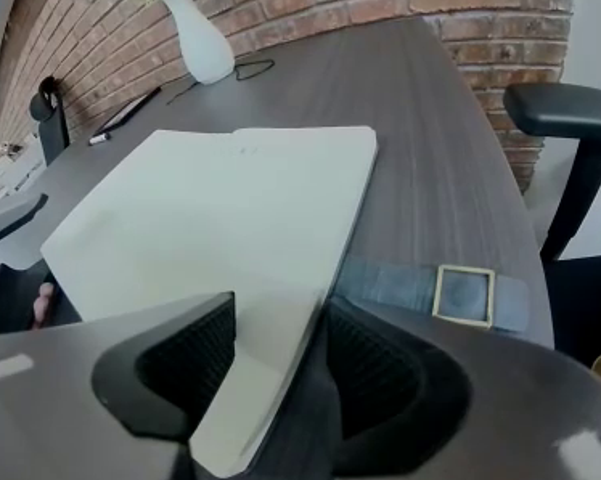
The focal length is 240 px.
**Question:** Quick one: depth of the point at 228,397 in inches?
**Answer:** 4.3

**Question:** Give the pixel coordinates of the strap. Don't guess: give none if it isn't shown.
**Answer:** 468,294

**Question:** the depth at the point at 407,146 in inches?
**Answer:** 6.3

